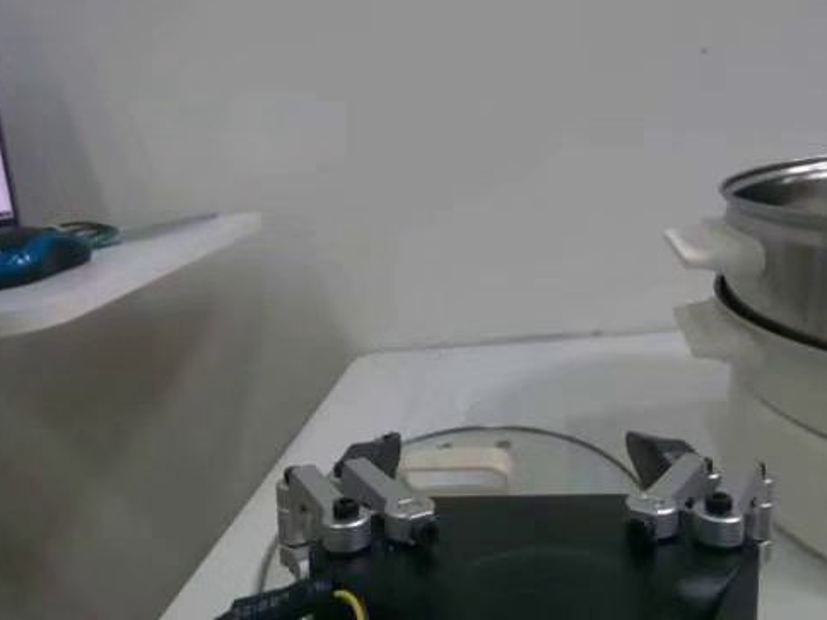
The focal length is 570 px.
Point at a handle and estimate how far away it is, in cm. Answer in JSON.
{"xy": [709, 245], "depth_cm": 34.5}
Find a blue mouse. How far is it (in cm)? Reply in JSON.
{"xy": [19, 253], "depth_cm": 39.5}
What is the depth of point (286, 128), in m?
0.686
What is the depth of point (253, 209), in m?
0.724
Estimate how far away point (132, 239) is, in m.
0.553
